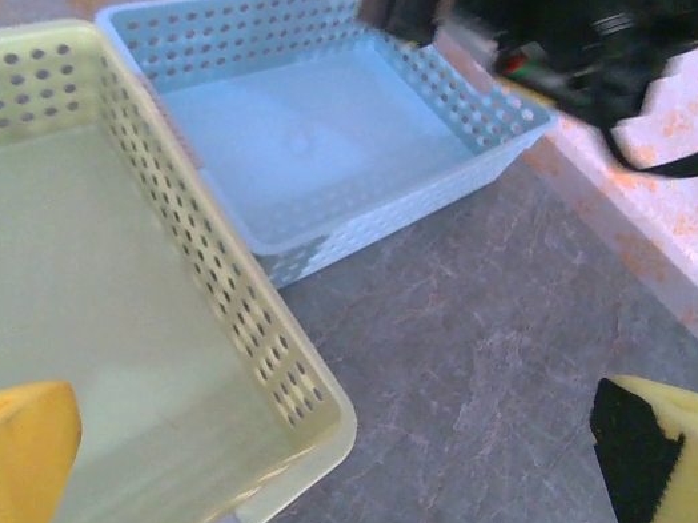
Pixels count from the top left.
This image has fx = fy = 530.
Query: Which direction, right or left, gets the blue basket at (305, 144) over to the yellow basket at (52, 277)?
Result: Left.
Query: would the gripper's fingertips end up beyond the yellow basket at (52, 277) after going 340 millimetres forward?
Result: Yes.
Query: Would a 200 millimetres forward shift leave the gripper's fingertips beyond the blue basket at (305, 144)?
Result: No.
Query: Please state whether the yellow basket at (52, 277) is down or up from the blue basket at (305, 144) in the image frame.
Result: Down.
